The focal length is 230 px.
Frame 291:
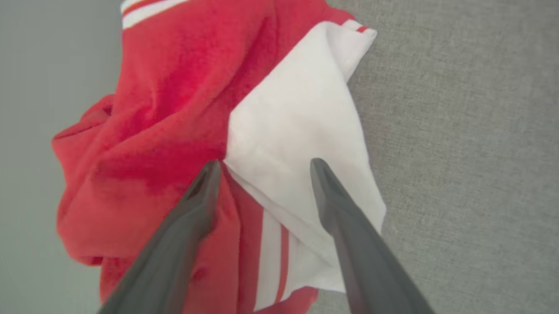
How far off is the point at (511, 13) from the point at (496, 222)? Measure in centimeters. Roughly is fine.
roughly 12 cm

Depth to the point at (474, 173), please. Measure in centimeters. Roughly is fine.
roughly 13 cm

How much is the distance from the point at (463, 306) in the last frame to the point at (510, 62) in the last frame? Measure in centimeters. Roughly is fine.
roughly 15 cm

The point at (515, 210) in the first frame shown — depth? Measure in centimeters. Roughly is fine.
roughly 13 cm

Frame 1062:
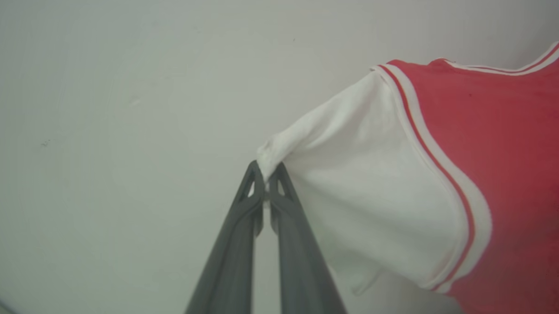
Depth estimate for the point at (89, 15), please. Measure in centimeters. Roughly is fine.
roughly 22 cm

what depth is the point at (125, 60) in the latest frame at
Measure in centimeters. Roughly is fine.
roughly 24 cm

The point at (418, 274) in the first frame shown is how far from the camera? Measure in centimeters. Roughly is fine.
roughly 14 cm

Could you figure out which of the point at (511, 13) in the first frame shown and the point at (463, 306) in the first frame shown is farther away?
the point at (463, 306) in the first frame shown

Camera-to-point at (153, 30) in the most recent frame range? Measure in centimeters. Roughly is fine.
roughly 24 cm

